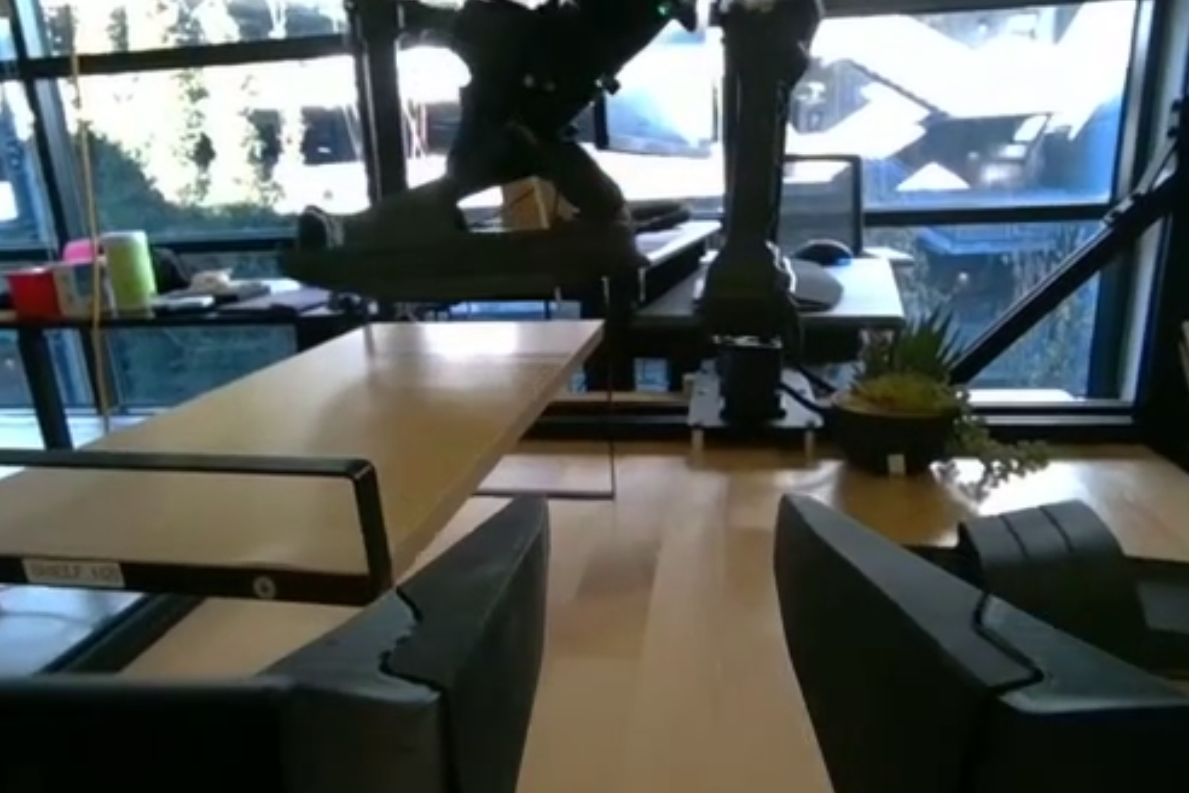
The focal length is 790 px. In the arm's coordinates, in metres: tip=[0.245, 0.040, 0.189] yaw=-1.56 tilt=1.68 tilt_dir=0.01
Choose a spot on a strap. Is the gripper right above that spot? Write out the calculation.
Strap: at (1042, 552)
Where the gripper would land: below the image
Gap right in the image ≈ 0.204 m
Gap up in the image ≈ 0.252 m
Image right, in the arm's axes = (cos(yaw), sin(yaw)) = (cos(-1.56), sin(-1.56)) = (0.011, -1.000)
Image up, in the arm's axes = (-sin(yaw), cos(yaw)) = (1.000, 0.011)
Move = gap right × image right + gap up × image up = 0.204 × (0.011, -1.000) + 0.252 × (1.000, 0.011) = (0.254, -0.201) m
Target = tip + move = (0.245, 0.040) + (0.254, -0.201) = (0.499, -0.161) m
Length of the move = √(0.254² + (-0.201)²) = 0.324 m
Lined up (within 0.02 m)? 0.324 ≥ 0.02, so no
